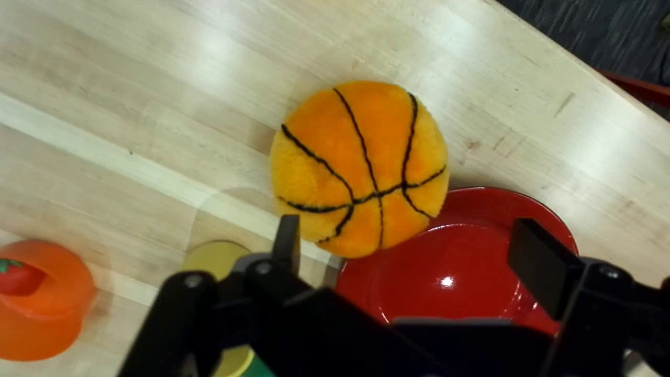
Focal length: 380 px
how far away is point (564, 284) from the camera in this shot
No need to be exact. Use a full sentence.
Answer:
The range from the camera to point (564, 284) is 125 mm.
What depth would a depth sensor at the camera report for point (336, 70)? No need to be exact. Use a full sentence.
Answer:
The scene depth at point (336, 70) is 330 mm.
Is point (375, 205) more than 500 mm from where the picture was taken? Yes or no?
Answer:
No.
Find the distance between point (246, 354) and the camera. No need to be exact. Use a full sentence.
Answer:
From the lens, point (246, 354) is about 306 mm away.
Which object, point (362, 118) or point (500, 312), has more distance to the camera? Use a full sentence.
Answer:
Looking at point (362, 118) and point (500, 312), the one further back is point (500, 312).
what is distance of point (250, 243) to the camera
No need to be exact. Use a full sentence.
Answer:
Point (250, 243) lies at roughly 387 mm from the camera.
